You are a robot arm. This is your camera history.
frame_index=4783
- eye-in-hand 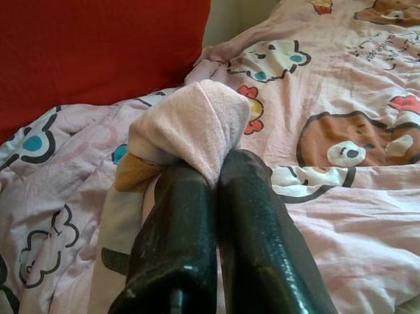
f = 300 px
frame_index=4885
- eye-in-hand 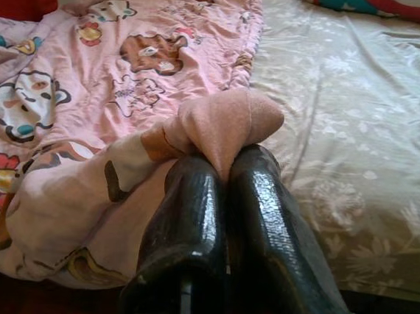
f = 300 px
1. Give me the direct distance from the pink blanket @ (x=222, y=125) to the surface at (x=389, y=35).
121.2 cm or so.
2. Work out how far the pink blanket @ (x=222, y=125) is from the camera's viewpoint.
8.2 cm.
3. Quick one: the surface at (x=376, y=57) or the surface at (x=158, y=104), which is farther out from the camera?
That would be the surface at (x=376, y=57).
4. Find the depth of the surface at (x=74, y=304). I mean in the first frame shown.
35.8 cm from the camera.
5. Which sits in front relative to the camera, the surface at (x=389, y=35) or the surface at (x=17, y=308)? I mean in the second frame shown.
The surface at (x=17, y=308).
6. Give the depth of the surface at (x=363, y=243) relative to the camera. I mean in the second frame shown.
Roughly 50.5 cm from the viewpoint.
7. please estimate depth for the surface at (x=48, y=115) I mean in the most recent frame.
Somewhere near 60.1 cm.
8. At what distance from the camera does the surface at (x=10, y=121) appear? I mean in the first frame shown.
Roughly 44.3 cm from the viewpoint.
